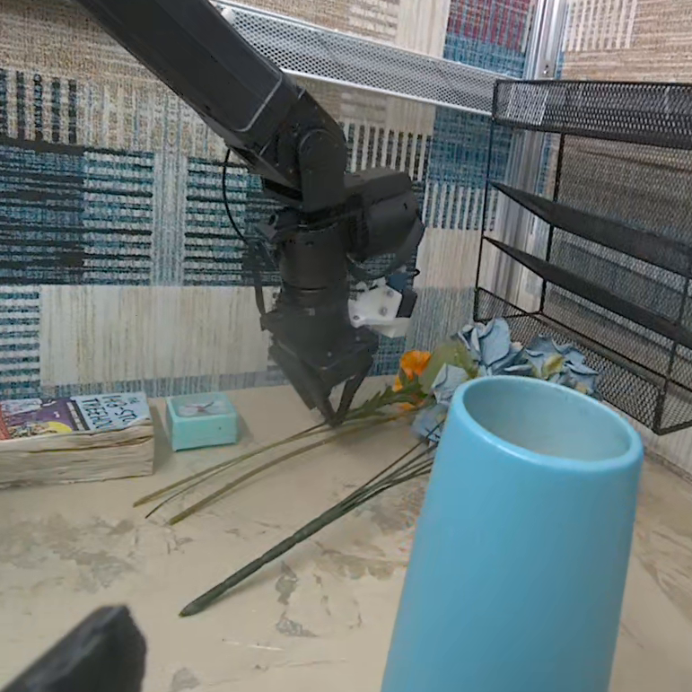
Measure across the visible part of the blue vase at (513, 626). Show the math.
Real size ≈ 7.9 cm
Edges: (400, 605), (614, 645)
Apparent size = √((614 - 400)² + (645 - 605)²) = 218 px
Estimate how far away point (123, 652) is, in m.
0.092
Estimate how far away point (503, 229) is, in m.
0.944
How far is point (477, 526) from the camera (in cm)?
20.5
